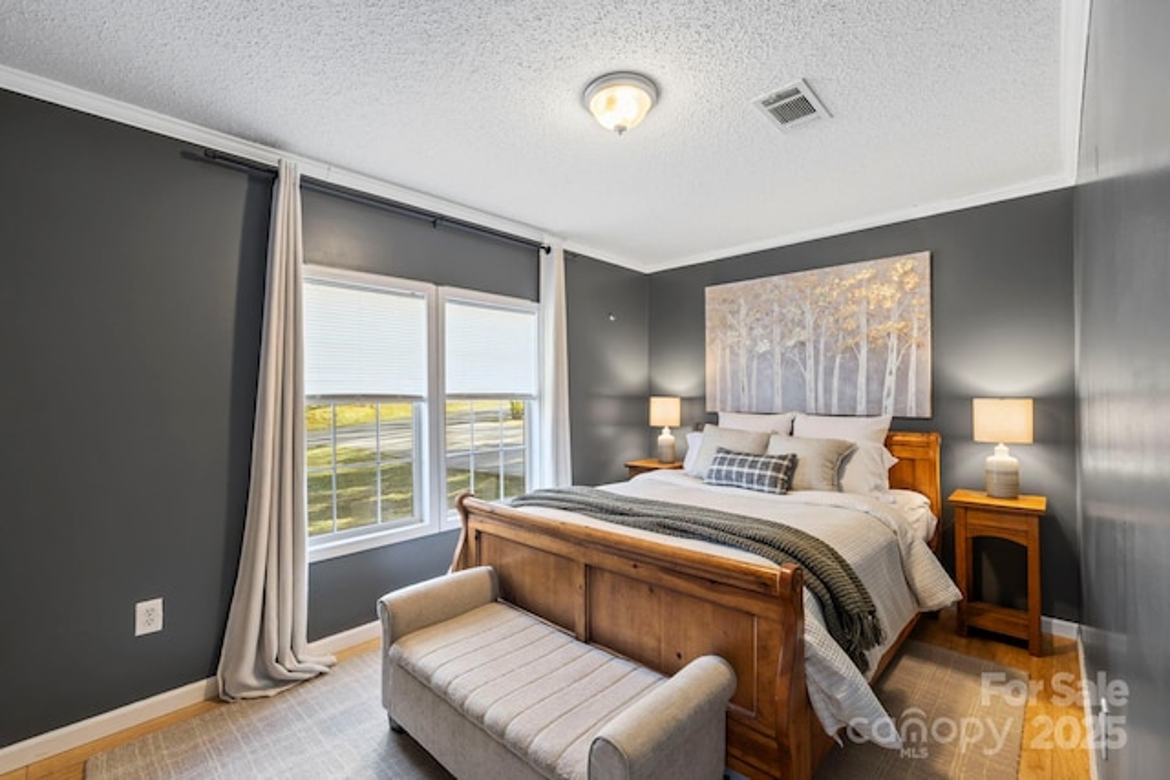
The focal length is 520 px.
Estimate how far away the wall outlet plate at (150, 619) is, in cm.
221.4
